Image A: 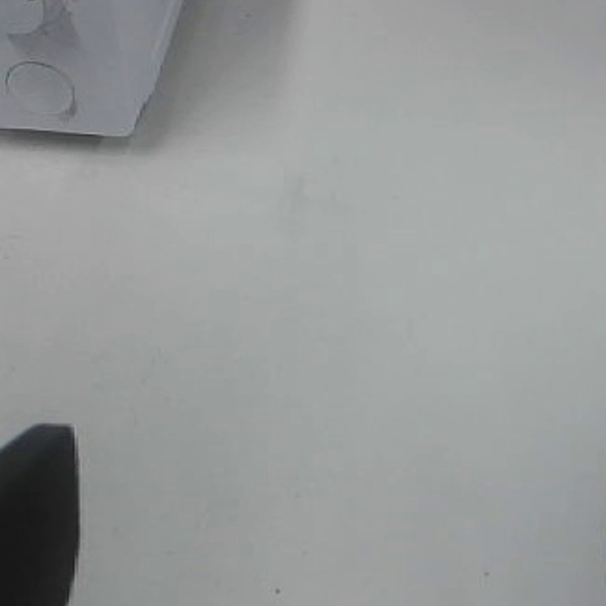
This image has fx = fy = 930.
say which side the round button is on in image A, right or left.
left

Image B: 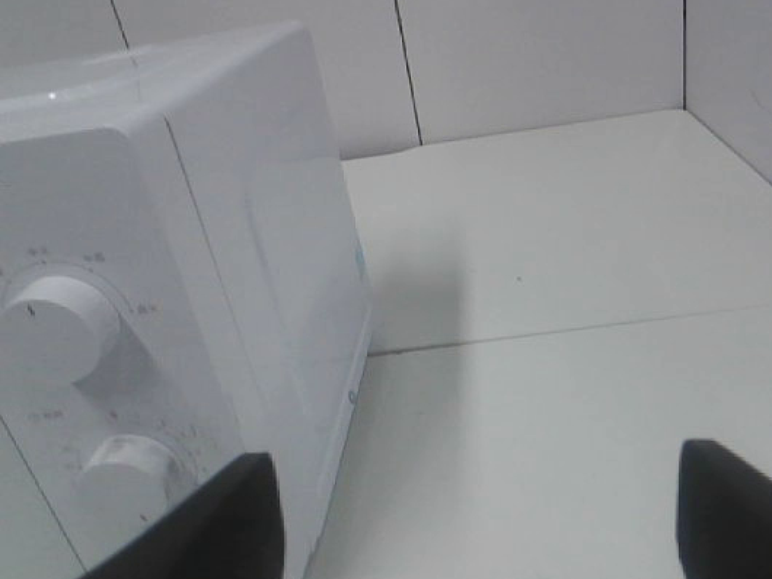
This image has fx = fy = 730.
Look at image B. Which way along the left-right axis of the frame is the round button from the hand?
left

